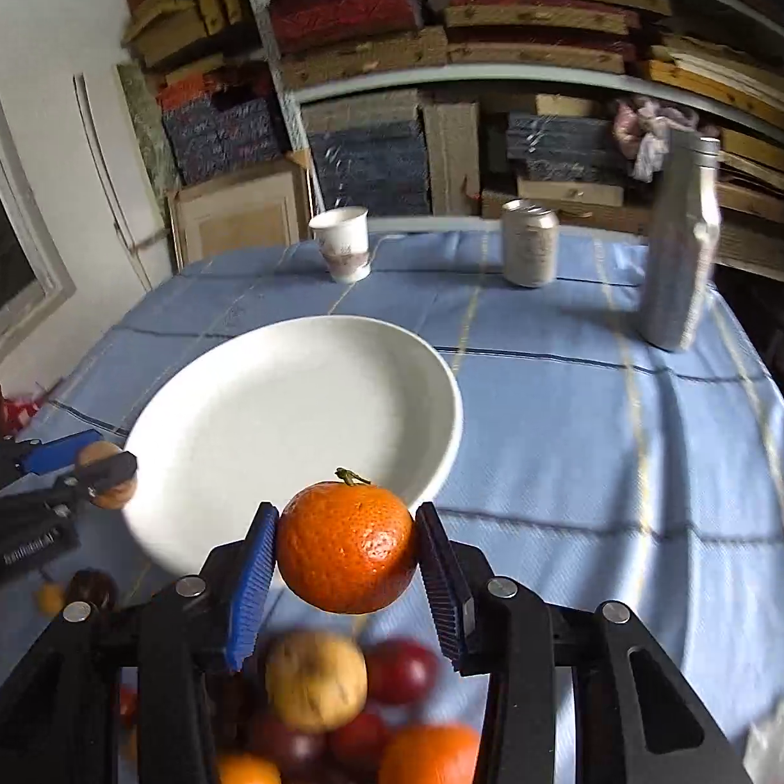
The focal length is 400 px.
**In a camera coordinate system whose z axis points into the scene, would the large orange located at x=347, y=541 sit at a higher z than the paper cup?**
No

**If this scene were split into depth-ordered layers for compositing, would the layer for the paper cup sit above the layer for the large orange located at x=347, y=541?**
No

